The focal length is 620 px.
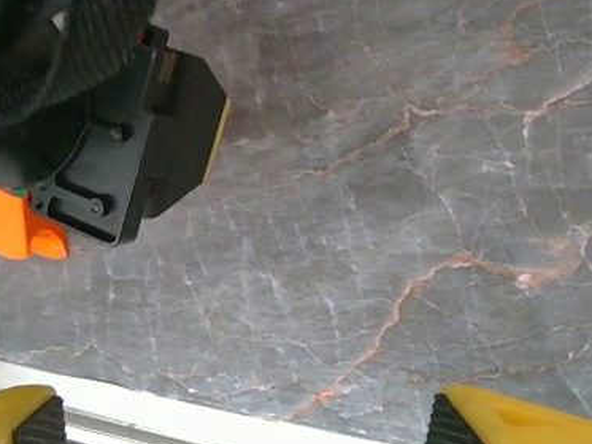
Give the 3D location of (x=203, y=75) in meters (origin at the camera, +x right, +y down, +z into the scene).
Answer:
(-0.031, -0.049, 0.204)

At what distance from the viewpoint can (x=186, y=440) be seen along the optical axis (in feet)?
0.961

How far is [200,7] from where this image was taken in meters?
0.299

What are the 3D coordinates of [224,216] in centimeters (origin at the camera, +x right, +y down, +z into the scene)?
(-3.4, -0.3, 29.1)

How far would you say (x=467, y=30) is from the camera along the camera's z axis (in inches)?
10.39

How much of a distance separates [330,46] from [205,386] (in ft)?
0.547

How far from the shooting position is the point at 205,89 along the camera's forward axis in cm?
20.8

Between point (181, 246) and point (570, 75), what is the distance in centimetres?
18.4

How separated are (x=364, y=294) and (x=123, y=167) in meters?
0.132

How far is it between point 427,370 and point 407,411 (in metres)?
0.019

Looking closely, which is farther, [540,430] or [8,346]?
[8,346]

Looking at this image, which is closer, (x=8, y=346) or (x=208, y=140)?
(x=208, y=140)

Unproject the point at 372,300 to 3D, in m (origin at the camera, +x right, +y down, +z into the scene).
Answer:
(0.032, 0.033, 0.271)

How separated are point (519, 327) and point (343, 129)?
108 mm

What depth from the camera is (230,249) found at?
0.290m

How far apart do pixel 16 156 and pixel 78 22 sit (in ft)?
0.275

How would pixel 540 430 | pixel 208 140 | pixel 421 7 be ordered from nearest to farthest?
pixel 540 430 → pixel 208 140 → pixel 421 7

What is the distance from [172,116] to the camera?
18.8cm

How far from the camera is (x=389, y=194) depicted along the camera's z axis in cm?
27.0

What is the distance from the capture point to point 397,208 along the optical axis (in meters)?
0.269

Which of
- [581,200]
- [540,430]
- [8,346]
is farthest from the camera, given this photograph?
[8,346]

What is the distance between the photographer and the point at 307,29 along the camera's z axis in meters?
0.284

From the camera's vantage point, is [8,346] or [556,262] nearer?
[556,262]
